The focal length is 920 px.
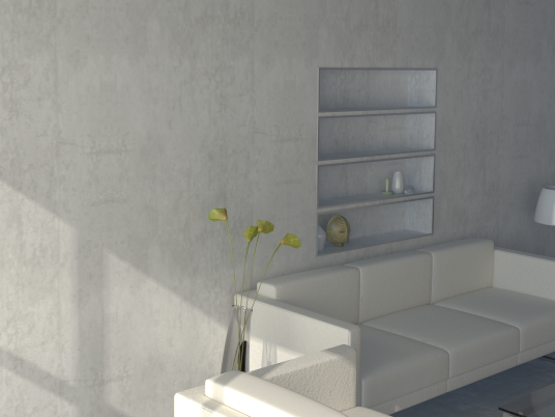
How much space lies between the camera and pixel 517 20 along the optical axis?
18.7ft

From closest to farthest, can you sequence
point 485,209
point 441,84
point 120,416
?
point 120,416
point 441,84
point 485,209

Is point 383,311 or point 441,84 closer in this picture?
point 383,311

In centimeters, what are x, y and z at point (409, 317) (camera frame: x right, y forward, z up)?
(69, 481, -57)

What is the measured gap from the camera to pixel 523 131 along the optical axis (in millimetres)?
5896

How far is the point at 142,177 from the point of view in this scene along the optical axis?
4116 millimetres

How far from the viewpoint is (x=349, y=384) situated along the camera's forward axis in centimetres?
363

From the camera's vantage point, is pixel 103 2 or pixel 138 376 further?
pixel 138 376

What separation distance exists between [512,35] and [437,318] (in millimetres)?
2014

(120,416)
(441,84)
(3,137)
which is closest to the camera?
(3,137)

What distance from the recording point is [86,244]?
3989 millimetres

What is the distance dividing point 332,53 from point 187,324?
1.55 meters

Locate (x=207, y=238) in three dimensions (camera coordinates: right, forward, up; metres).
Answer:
(-0.32, 4.38, -0.14)

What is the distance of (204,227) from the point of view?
4365 millimetres

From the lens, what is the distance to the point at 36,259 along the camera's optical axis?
3860mm

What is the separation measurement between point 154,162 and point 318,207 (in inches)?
40.3

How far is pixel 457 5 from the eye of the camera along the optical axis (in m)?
5.31

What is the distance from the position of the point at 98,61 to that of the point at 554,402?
2.50 meters

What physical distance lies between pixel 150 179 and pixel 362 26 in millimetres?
1490

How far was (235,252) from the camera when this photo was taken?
14.8 ft

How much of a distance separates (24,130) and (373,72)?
220 centimetres

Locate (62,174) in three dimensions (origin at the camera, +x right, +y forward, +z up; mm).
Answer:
(-874, 3877, 142)

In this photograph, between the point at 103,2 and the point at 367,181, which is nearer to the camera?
the point at 103,2
